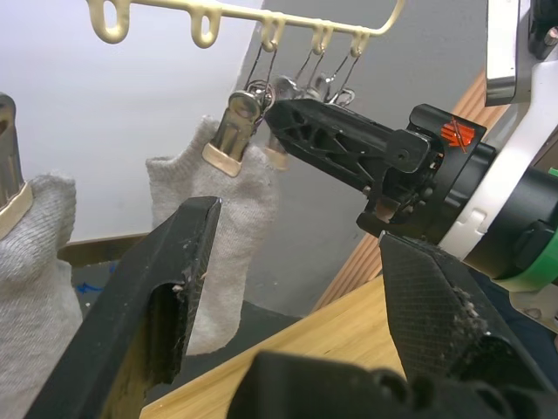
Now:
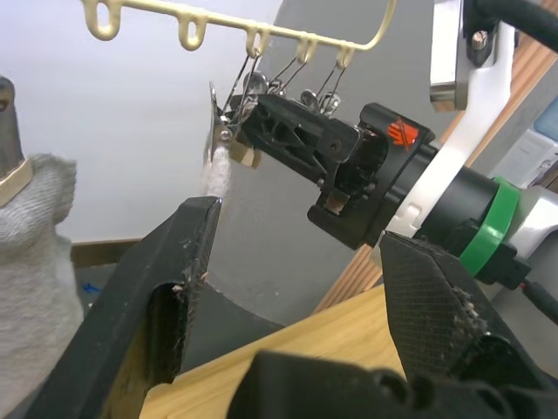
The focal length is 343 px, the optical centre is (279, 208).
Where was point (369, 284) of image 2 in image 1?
[373, 273]
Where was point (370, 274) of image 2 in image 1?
[375, 263]
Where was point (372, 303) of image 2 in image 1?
[377, 293]
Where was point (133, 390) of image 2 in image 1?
on the gripper
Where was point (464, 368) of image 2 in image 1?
on the gripper
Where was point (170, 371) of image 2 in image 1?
on the gripper
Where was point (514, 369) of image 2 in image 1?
on the gripper
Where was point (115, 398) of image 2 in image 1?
on the gripper
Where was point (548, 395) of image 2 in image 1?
on the gripper
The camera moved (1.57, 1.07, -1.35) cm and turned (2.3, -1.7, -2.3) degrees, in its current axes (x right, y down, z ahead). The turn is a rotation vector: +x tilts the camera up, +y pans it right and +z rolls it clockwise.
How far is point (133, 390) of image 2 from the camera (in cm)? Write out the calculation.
Same point in image 1: it moves with the camera, so can't triangulate
Depth: about 5.6 cm
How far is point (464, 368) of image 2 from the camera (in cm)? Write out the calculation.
Same point in image 1: it moves with the camera, so can't triangulate
Depth: about 6.3 cm
